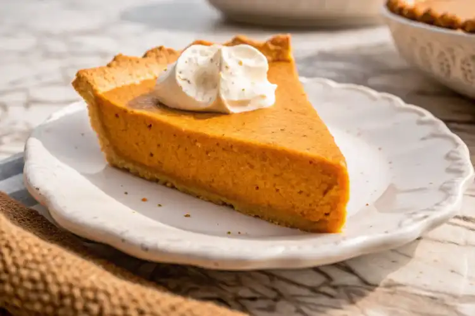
Prompt: Which one is physically bigger: the whipped cream swirl, or the slice of pumpkin pie? Answer in JSON.
Response: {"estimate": "slice of pumpkin pie"}

Prompt: How far is the slice of pumpkin pie at (221,130) from the whipped cream swirl at (217,81)? I need it in mm. No need to be exact. Answer in JSON.
Response: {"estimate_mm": 24}

Prompt: From this vantage point, how far off is the whipped cream swirl? I need it in mm. No need to be exact. Answer in JSON.
Response: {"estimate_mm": 324}

